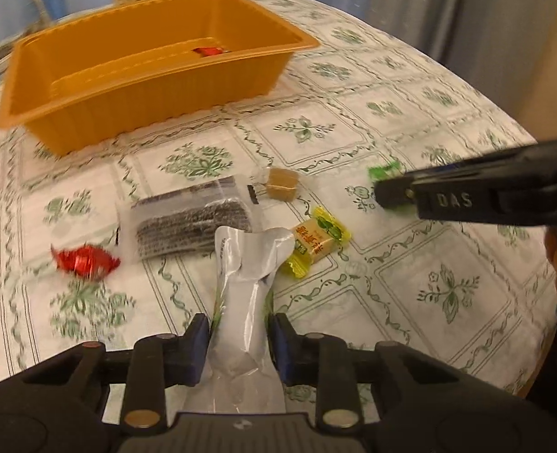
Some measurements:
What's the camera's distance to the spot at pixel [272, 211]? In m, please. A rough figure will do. about 0.22 metres
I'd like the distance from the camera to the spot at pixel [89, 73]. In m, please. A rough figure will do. about 0.32 metres
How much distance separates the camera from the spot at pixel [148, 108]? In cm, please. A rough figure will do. about 25 centimetres
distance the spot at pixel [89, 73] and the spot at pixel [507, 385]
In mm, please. about 484 millimetres
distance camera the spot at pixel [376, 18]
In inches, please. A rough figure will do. about 44 inches
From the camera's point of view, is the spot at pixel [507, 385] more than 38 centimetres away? no
